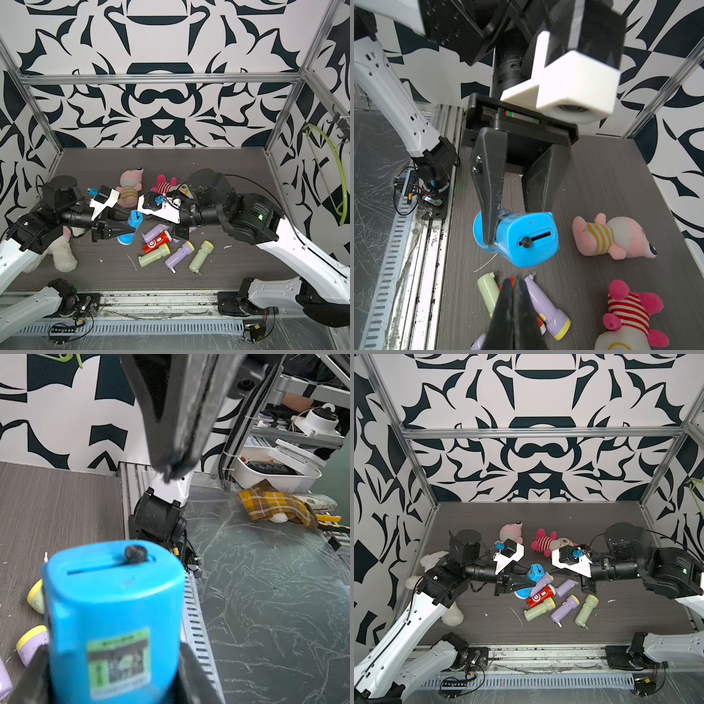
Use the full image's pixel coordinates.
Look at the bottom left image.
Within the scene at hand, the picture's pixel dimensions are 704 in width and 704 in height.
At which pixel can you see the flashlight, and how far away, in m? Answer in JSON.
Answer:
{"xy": [112, 607], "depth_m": 0.065}

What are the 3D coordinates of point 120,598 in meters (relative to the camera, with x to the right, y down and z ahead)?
(-0.013, 0.014, 0.065)

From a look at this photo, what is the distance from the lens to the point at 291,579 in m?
0.695

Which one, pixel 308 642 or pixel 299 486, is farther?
pixel 299 486

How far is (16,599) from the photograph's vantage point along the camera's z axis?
43.9cm

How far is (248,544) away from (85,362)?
1.790 ft

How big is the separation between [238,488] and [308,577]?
0.289 meters

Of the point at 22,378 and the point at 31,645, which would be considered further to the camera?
the point at 22,378

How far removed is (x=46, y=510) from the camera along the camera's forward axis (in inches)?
23.34

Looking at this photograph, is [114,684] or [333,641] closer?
[114,684]

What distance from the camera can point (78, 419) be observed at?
702mm

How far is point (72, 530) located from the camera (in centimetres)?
58.1

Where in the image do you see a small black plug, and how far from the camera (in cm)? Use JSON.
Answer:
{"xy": [135, 553], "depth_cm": 8.1}

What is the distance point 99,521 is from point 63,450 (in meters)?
0.266

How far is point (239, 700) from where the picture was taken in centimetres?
47.4

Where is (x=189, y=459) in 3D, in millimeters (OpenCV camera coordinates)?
(4, -21, 93)

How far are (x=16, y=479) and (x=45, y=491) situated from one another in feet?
0.256

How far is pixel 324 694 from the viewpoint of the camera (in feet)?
1.750

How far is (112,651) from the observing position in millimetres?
68
